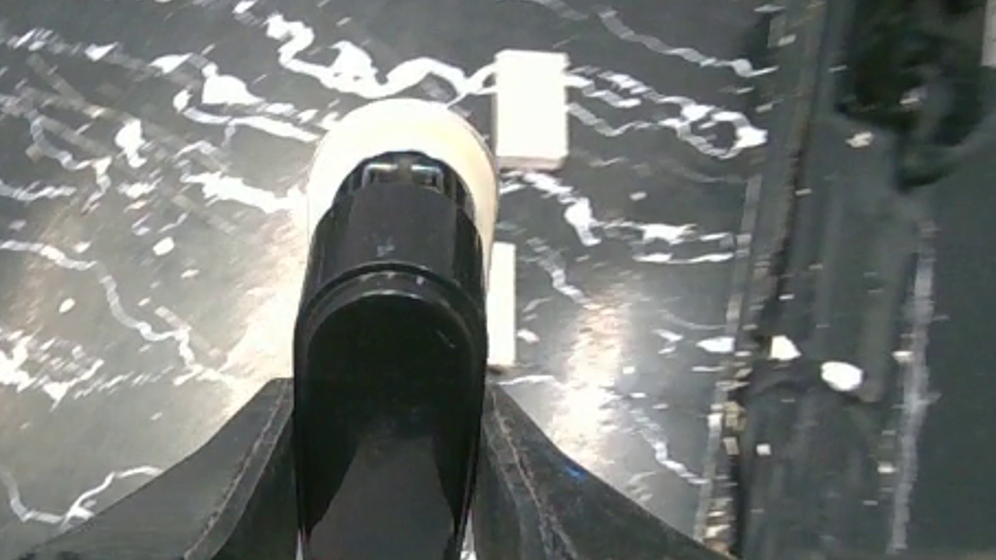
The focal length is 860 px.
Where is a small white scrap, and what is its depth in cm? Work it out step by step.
Position in the image: (532, 77)
Edge pixels: (530, 51), (530, 168)
Size in the image = 168 - 51 = 117 px
Physical size ≈ 5.7 cm
Depth = focal length · physical size / size in the image = 860 · 5.7 / 117 = 41.9 cm
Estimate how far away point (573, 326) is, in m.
0.385
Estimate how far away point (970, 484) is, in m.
0.378
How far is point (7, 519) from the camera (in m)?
0.351
